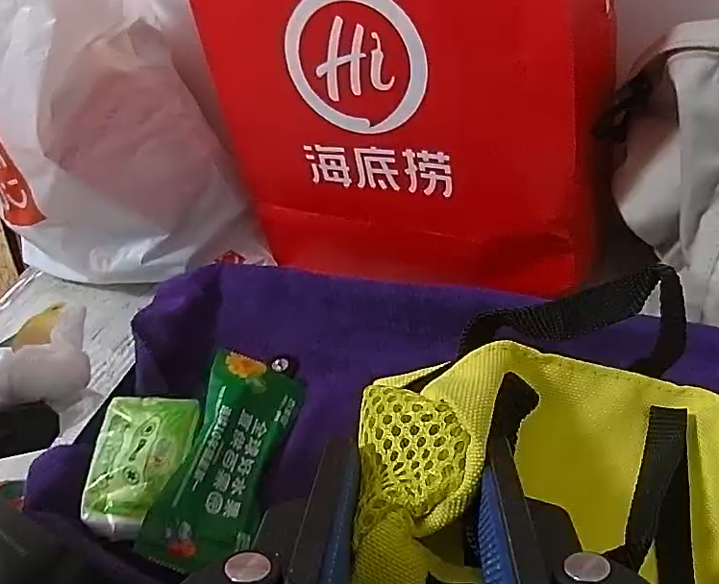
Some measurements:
Query: What is the depth value of the yellow pouch @ <598, 468>? Use millimetres. Use a full sentence.
Result: From the viewpoint of this photo, the yellow pouch @ <598, 468> is 129 mm away.
Query: Tell me the distance from the camera to the red paper bag @ <415, 74>. Use millimetres. Use a full sentence.
Result: The red paper bag @ <415, 74> has a depth from the camera of 280 mm.
Query: which one is more distant the green tissue pack @ <141, 453> or pixel <525, 519>
Use a full sentence.
Result: Of the green tissue pack @ <141, 453> and pixel <525, 519>, the one with the larger depth is the green tissue pack @ <141, 453>.
Query: Guess how far pixel <658, 115> is from the lens. Use millimetres. Use a full sentence.
Result: As far as I can tell, pixel <658, 115> is 291 mm from the camera.
